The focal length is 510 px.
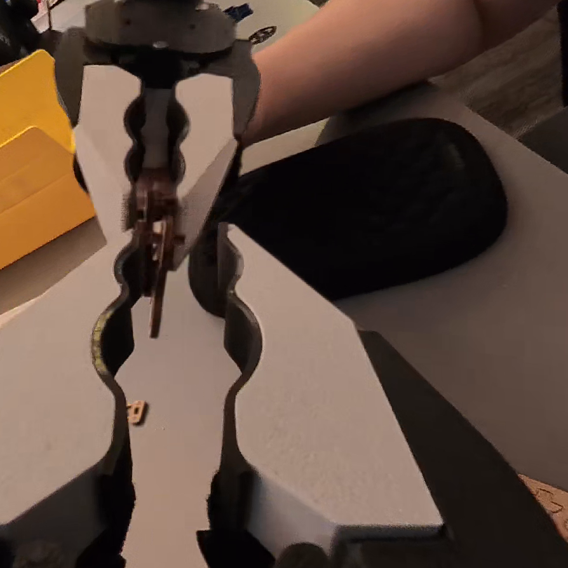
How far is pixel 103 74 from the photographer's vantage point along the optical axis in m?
0.211

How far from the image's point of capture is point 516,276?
270 mm

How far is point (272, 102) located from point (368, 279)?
0.156 metres

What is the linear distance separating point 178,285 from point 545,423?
0.217 meters

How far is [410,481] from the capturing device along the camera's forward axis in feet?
0.241

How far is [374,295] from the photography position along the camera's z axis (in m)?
0.289

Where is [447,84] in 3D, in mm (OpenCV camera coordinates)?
(455, -588, 1625)

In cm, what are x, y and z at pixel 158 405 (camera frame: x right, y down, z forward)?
(-7.4, 7.0, 28.5)

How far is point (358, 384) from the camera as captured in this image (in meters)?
0.088

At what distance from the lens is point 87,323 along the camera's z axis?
0.092 meters

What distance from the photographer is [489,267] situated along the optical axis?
0.914ft

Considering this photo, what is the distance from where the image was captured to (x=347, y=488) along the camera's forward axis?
71mm

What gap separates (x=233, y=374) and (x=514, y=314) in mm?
138

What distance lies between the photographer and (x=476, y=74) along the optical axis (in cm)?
161.4

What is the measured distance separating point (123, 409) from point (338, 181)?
0.270 m

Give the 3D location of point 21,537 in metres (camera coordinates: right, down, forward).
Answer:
(-0.033, 0.032, 0.059)
